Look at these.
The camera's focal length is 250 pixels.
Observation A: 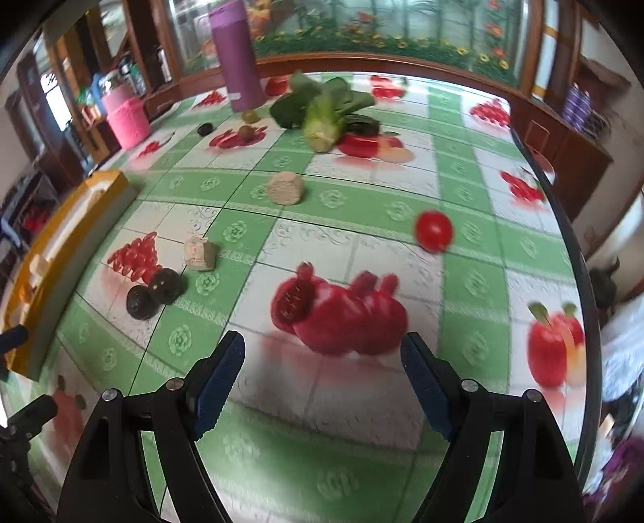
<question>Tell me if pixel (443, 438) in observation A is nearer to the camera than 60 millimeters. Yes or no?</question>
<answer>No.</answer>
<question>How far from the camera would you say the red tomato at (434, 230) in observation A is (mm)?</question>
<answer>It's about 157 millimeters away.</answer>
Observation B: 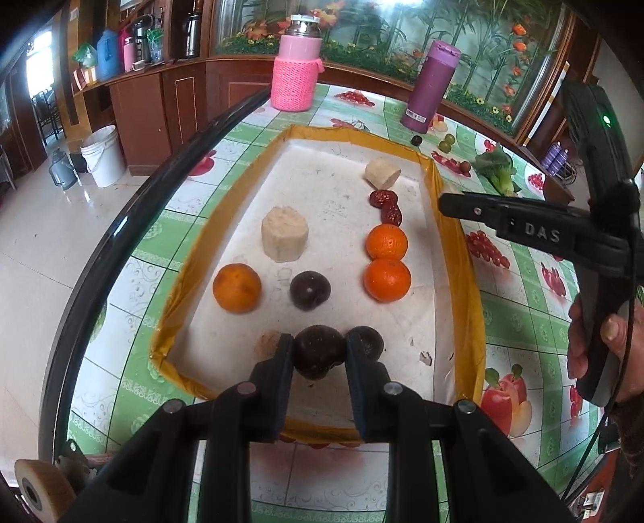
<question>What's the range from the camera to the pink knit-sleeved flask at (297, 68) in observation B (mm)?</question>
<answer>Approximately 286 millimeters.</answer>
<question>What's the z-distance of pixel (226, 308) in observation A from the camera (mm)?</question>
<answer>Estimated at 159 millimeters.</answer>
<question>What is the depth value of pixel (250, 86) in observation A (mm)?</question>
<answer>About 324 millimeters.</answer>
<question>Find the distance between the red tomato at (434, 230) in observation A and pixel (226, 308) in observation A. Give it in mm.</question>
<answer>Approximately 152 millimeters.</answer>
